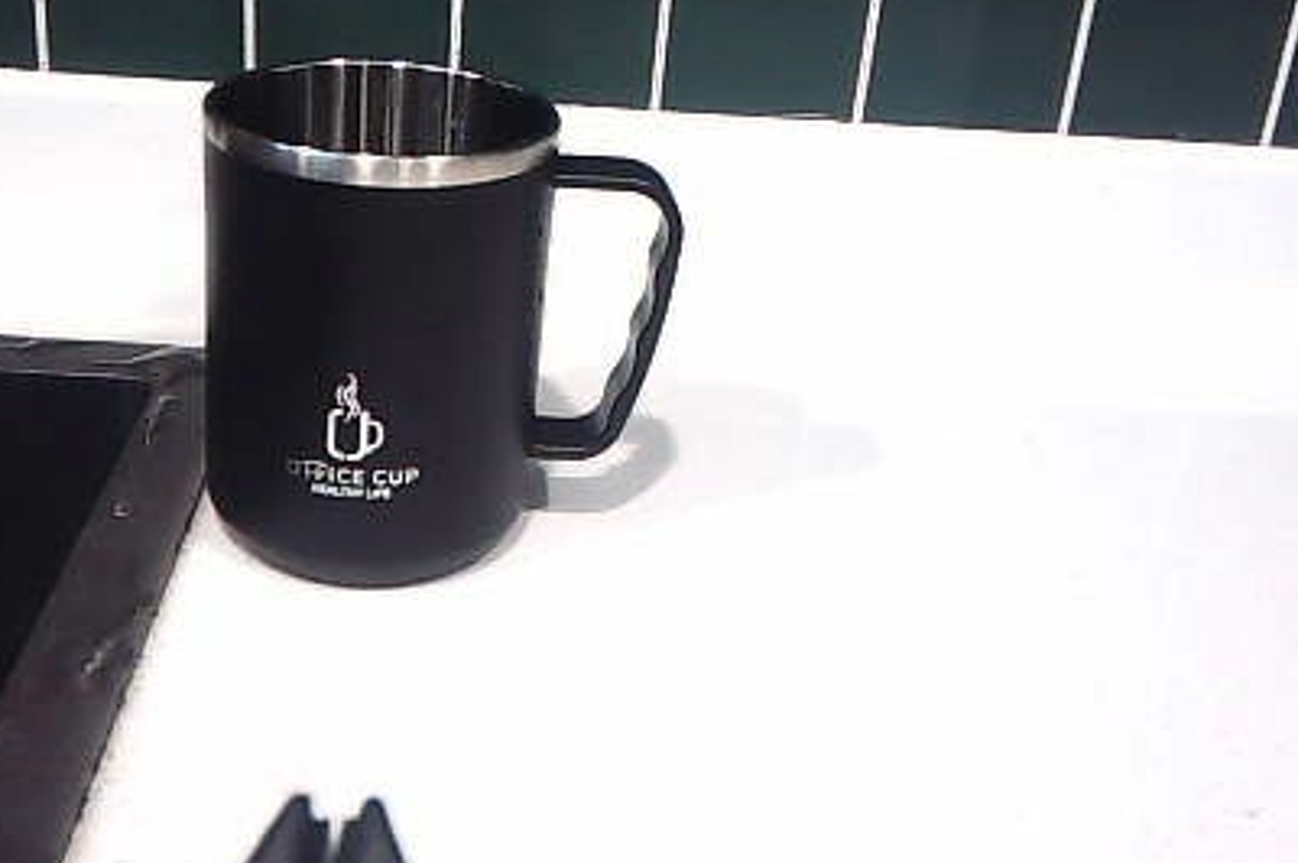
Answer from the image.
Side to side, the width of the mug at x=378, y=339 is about one hundred eleven millimetres.
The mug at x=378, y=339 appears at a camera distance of three hundred twenty-seven millimetres.
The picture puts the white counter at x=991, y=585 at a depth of three hundred seventy-four millimetres.
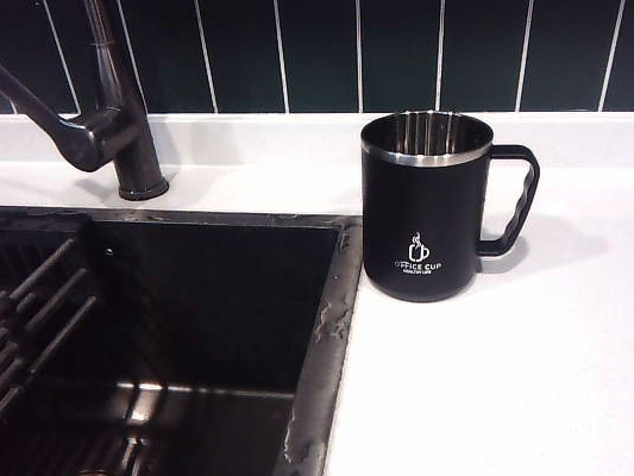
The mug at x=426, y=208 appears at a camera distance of three hundred thirty-six millimetres.
